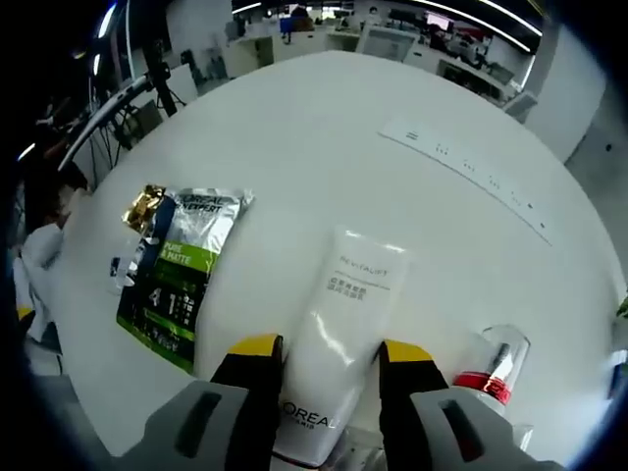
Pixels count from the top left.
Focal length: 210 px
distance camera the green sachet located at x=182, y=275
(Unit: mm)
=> 135 millimeters.
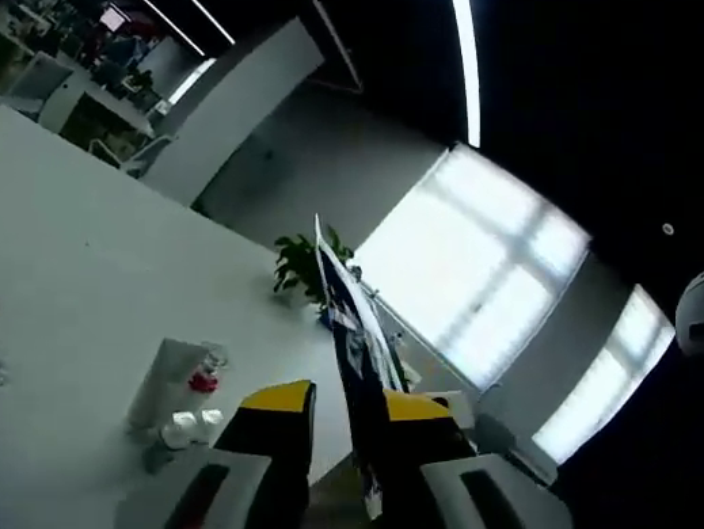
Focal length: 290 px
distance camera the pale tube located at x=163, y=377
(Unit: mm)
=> 221 millimeters.
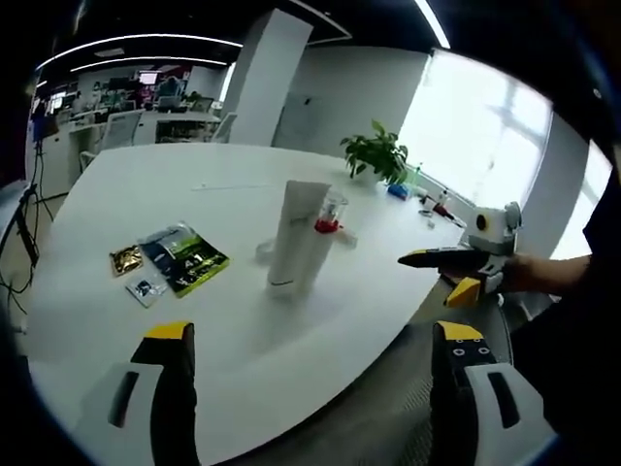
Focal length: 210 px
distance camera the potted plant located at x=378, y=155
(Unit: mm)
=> 962 millimeters.
